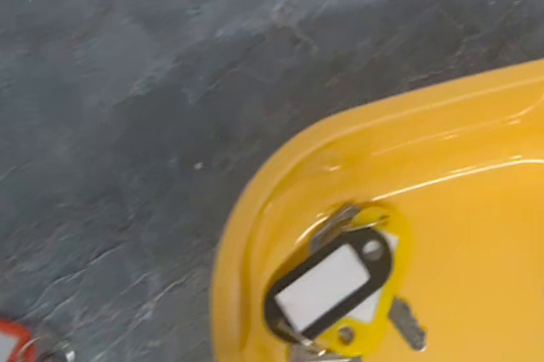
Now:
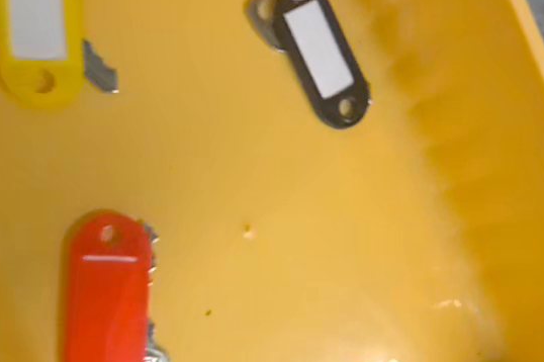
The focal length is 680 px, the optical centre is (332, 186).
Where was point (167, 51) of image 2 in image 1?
[470, 321]
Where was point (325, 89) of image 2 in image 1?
out of view
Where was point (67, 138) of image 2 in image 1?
out of view
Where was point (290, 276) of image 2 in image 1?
out of view
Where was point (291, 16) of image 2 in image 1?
out of view
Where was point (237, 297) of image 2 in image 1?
out of view
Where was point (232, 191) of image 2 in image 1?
out of view
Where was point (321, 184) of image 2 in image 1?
out of view
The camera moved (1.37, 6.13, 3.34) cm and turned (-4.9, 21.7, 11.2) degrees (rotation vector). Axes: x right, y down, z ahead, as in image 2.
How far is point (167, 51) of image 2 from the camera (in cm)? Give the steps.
In image 1: (470, 321)
Lens distortion: small, but non-square pixels can throw off triangulation
Estimated depth ≈ 21.0 cm
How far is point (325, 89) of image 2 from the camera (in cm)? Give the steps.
In image 1: out of view, so can't triangulate
Estimated depth ≈ 23.0 cm
